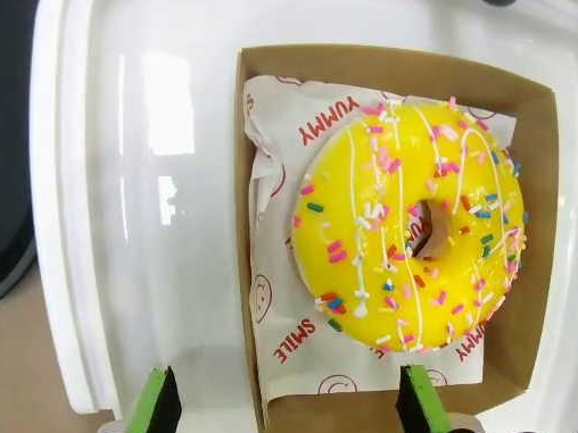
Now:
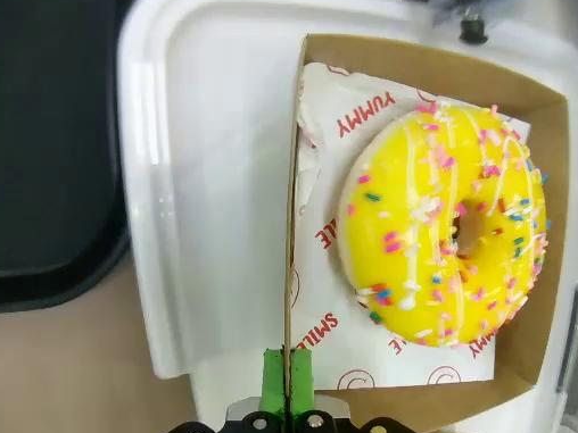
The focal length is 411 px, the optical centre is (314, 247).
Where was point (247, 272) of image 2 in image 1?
[190, 290]
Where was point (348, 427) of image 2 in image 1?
on the gripper
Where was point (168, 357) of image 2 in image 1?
[83, 393]
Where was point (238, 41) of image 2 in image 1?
out of view
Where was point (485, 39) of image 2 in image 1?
out of view
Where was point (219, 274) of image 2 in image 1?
[153, 292]
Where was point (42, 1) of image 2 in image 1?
out of view
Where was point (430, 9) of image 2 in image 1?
out of view
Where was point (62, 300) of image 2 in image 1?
out of view
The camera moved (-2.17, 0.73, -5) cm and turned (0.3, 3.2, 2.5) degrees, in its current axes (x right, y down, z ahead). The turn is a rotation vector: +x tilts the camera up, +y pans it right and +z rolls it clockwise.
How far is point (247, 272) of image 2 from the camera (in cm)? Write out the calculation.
In image 1: (190, 290)
Lens distortion: small
With the camera's turn undone = (190, 290) rotated by (-0.3, -3.2, -2.5) degrees = (167, 299)
Parallax in x = 167 − 247 = -80 px
Pixels from centre = 167 − 314 = -147 px
Depth = (focal length × move right − pixels from centre × move ahead) ÷ parallax = (411 × (-2.17) − (-147) × (-5)) ÷ (-80) = (-891.87 − 735) ÷ (-80) = -1626.87 ÷ (-80) = 20.3 cm
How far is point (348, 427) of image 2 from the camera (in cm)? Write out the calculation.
In image 1: it moves with the camera, so can't triangulate
Depth by eye ≈ 10.2 cm
